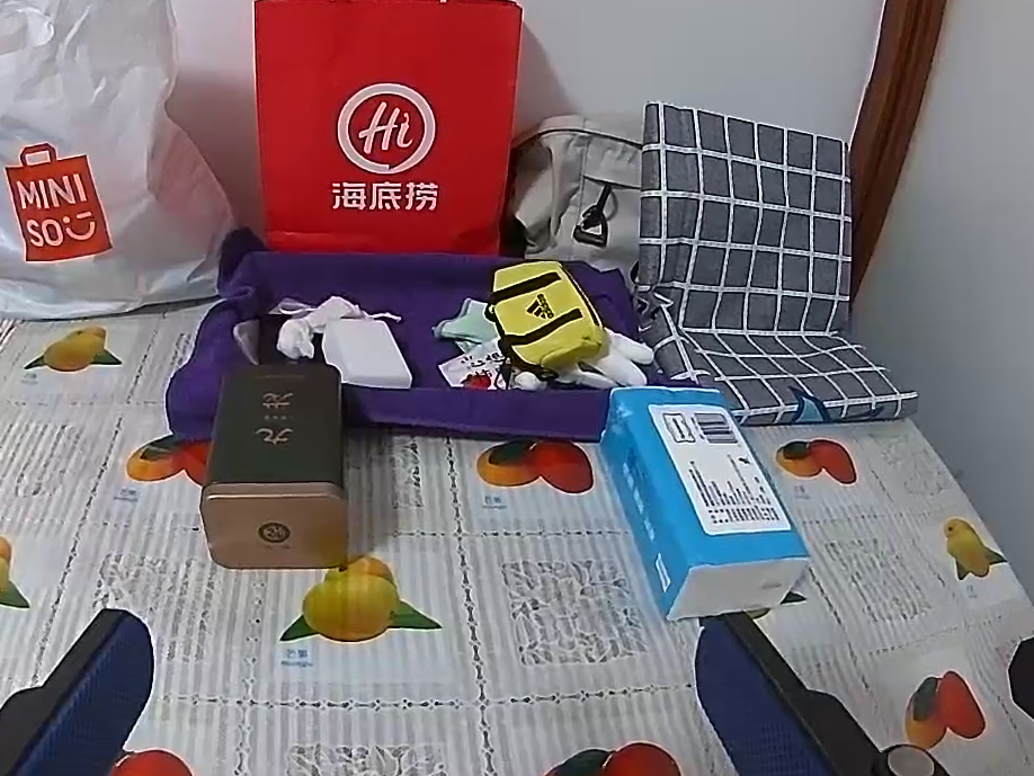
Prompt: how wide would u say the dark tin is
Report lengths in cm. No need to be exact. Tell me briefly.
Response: 8 cm, roughly.

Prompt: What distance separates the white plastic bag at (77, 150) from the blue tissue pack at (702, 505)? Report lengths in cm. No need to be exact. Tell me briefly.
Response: 51 cm

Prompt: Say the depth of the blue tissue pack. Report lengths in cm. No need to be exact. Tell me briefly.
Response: About 39 cm from the camera.

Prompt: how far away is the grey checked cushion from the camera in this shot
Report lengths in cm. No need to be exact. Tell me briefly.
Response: Roughly 61 cm.

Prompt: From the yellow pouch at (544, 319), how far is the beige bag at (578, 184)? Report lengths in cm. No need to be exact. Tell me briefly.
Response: 19 cm or so.

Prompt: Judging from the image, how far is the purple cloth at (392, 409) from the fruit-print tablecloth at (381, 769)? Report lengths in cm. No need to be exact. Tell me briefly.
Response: About 24 cm apart.

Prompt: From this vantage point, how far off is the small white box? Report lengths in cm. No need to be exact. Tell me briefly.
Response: The camera is 51 cm from the small white box.

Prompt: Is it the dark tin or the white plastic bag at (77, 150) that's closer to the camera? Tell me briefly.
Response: The nearer one is the dark tin.

